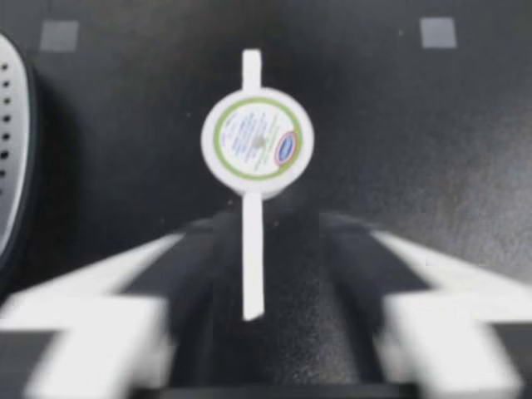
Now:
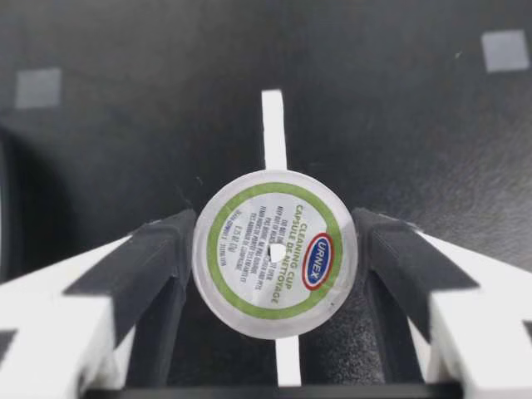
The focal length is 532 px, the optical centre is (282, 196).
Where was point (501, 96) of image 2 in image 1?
[432, 66]
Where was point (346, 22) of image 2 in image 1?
[314, 1]
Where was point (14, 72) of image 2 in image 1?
[40, 21]
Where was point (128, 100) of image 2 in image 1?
[133, 50]
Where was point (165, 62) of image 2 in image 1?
[166, 22]
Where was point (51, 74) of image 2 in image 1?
[70, 25]
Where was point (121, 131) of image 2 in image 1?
[127, 75]
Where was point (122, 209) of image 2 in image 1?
[124, 136]
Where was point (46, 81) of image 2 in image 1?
[66, 30]
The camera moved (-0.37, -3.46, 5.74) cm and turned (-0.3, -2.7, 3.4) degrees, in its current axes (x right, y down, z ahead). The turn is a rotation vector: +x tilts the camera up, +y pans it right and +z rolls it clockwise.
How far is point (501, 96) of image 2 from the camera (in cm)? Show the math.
In image 1: (432, 66)
Lens distortion: small
With the camera's turn undone = (432, 66) rotated by (0.3, 2.7, -3.4) degrees = (451, 52)
Parallax in x = 451 - 501 = -50 px
Pixels from centre = 451 - 282 = 169 px
Depth = (focal length × move right - pixels from centre × move ahead) / parallax = (532 × (-0.37) - 169 × 5.74) / (-50) = (-196.84 - 970.06) / (-50) = -1166.9 / (-50) = 23.3 cm
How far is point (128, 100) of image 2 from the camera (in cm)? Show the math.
In image 1: (133, 50)
Lens distortion: small
With the camera's turn undone = (133, 50) rotated by (0.3, 2.7, -3.4) degrees = (151, 57)
Parallax in y = 57 - 100 = -43 px
Pixels from centre = 57 - 196 = -139 px
Depth = (focal length × move down - pixels from centre × move ahead) / parallax = (532 × (-3.46) - (-139) × 5.74) / (-43) = (-1840.72 - (-797.86)) / (-43) = -1042.86 / (-43) = 24.3 cm
